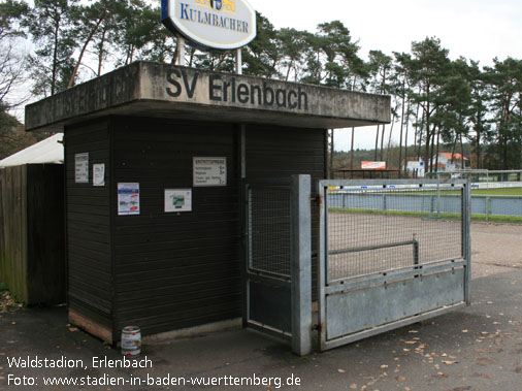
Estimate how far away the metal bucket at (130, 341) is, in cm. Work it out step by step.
Opposite edges: (130, 325), (130, 357)
Physical size: about 32.5 cm
Size in the image = 357 - 325 = 32 px
Focal length: about 480 px
Distance = focal length * physical size / size in the image = 480 * 32.5 / 32 = 487.5 cm
